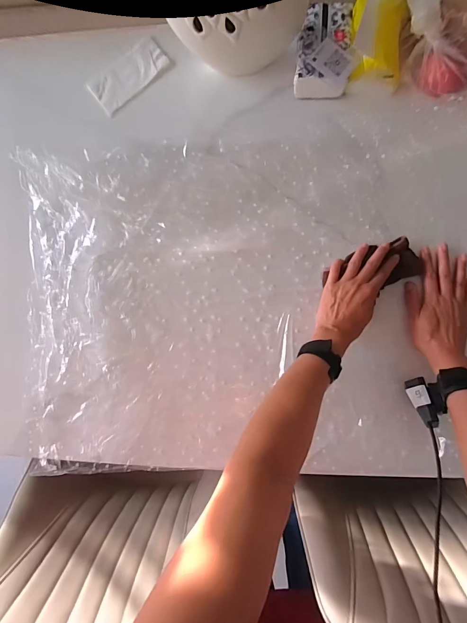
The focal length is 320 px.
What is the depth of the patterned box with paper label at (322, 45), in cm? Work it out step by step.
Edges: (322, 3), (322, 99)
Real size ≈ 16.8 cm
Size in pixels = 99 - 3 = 96 px
Depth = focal length * real size / size in pixels = 320 * 16.8 / 96 = 56.0 cm
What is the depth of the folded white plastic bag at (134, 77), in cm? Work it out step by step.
Edges: (96, 101), (160, 47)
Real size ≈ 16.6 cm
Size in pixels = sqrt((160 - 96)^2 + (101 - 47)^2) = 84 px
Depth = focal length * real size / size in pixels = 320 * 16.6 / 84 = 63.2 cm
